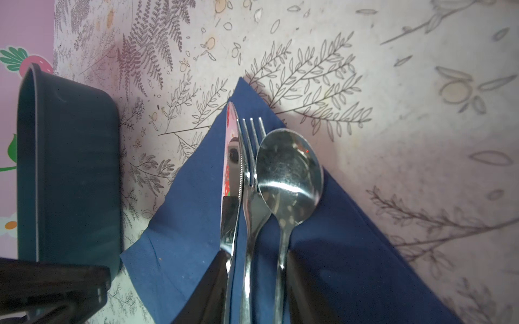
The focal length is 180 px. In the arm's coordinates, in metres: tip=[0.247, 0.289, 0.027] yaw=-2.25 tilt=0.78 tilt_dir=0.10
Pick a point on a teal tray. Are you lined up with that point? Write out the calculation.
Teal tray: at (70, 168)
Going straight down, the gripper lands at: (265, 253)
Gap right in the image ≈ -0.184 m
Gap up in the image ≈ 0.047 m
Image right, in the arm's axes = (cos(yaw), sin(yaw)) = (cos(-2.25), sin(-2.25)) = (-0.628, -0.778)
Image up, in the arm's axes = (-sin(yaw), cos(yaw)) = (0.778, -0.628)
Move = gap right × image right + gap up × image up = -0.184 × (-0.628, -0.778) + 0.047 × (0.778, -0.628) = (0.152, 0.114) m
Goal = tip + move = (0.247, 0.289) + (0.152, 0.114) = (0.399, 0.403) m
Distance to move = √(0.152² + 0.114²) = 0.190 m
Lined up (within 0.02 m)? 0.190 ≥ 0.02, so no
